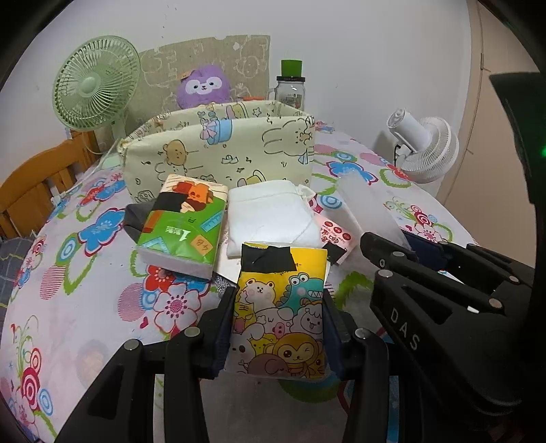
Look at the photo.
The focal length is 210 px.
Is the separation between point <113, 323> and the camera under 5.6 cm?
No.
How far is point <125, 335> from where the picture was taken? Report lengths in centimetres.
11.9 cm.
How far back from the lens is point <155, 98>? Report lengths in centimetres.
42.7 cm.
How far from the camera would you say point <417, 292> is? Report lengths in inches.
2.6 in.
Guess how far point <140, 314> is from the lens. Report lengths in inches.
5.3 in.
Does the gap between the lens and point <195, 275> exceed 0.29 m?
No.
